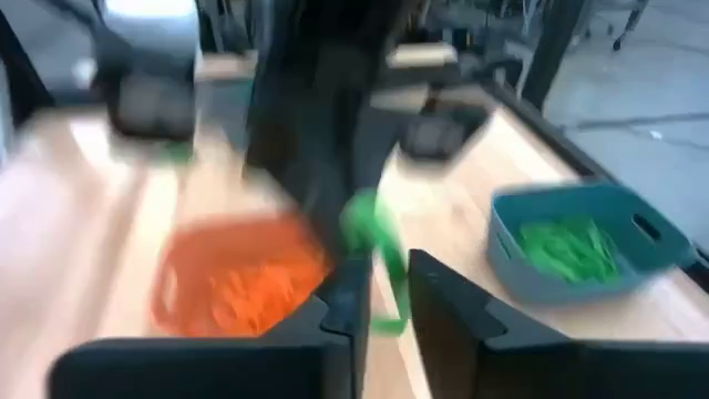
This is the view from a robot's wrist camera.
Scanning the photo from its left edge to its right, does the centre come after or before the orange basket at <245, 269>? after
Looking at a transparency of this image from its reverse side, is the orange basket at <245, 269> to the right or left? right
